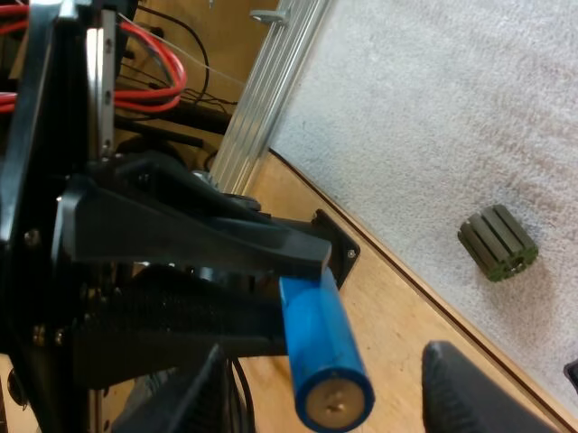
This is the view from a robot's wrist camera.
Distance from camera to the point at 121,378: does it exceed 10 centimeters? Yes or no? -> Yes.
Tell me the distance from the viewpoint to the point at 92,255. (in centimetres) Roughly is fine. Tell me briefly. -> The z-distance from the camera to the point at 92,255 is 16 centimeters.
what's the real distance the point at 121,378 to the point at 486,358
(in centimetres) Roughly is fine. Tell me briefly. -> Taking depth into account, the point at 121,378 and the point at 486,358 are 32 centimeters apart.
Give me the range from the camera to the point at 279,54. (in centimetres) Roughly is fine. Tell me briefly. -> Looking through the camera, the point at 279,54 is about 65 centimeters away.
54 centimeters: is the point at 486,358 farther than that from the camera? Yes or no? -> No.
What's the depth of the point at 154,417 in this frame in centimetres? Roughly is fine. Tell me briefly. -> From the viewpoint of this photo, the point at 154,417 is 8 centimeters away.
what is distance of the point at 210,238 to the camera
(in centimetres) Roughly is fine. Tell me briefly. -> The point at 210,238 appears at a camera distance of 16 centimeters.
